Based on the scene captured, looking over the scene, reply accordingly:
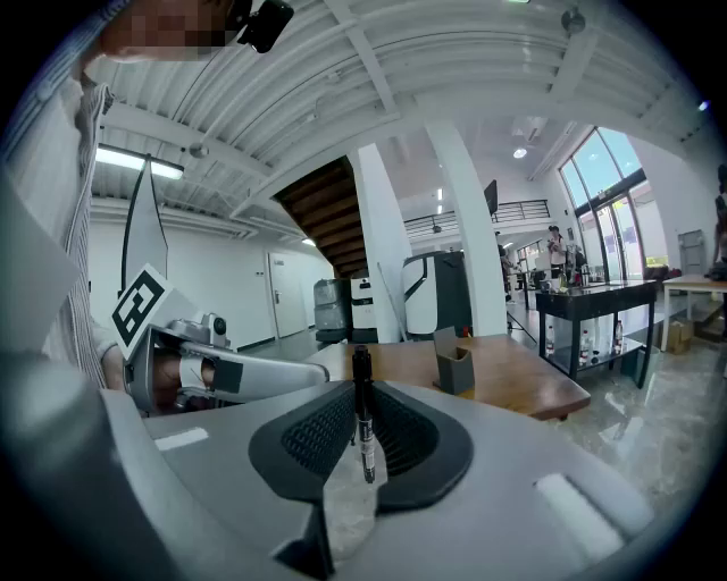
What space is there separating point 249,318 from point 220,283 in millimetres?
820

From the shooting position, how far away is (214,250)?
237.9 centimetres

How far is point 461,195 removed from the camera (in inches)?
39.87

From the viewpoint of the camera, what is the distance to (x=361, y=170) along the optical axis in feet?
4.852

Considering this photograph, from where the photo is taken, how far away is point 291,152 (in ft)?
5.260

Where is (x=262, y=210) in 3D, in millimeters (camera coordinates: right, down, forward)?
(-1724, -1385, 2511)

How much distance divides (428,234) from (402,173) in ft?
7.332

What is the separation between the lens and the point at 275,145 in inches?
56.91

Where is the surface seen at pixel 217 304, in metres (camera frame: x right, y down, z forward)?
(-2.467, 0.218, 2.362)

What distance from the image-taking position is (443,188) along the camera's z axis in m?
4.055

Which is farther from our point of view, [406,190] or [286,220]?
[406,190]

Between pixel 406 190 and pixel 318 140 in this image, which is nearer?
pixel 318 140

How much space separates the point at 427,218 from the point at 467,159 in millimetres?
4584

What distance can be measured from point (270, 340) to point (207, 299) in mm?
1451

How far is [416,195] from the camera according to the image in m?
4.395

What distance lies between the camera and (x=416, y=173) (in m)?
3.526

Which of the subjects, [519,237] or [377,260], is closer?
[377,260]

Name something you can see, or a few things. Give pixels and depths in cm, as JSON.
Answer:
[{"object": "pen holder", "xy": [454, 369], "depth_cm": 37.2}, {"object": "black marker", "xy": [361, 414], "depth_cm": 9.8}]
